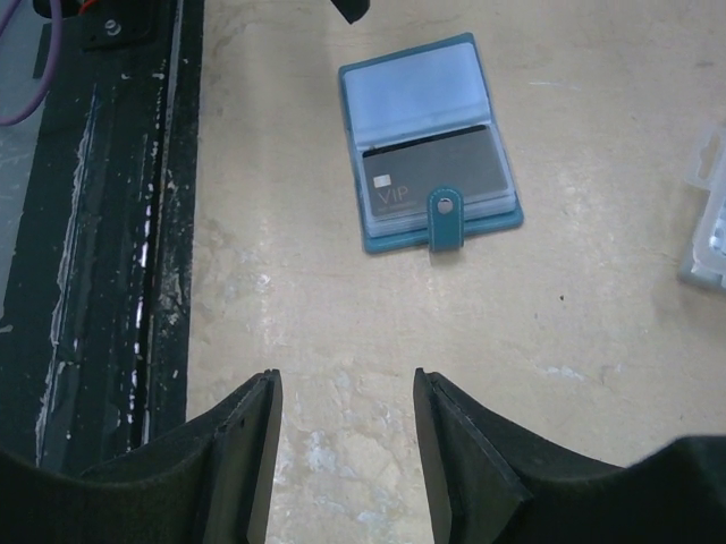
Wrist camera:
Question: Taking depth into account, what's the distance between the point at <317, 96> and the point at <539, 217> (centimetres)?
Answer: Around 19.3 cm

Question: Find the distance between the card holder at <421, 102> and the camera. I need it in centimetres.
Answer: Around 35.3 cm

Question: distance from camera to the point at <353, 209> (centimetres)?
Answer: Around 34.5 cm

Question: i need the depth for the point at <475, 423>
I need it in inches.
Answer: Around 3.8 in

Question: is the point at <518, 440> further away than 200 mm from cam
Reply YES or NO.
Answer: NO

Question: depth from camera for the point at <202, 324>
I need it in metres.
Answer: Around 0.335 m

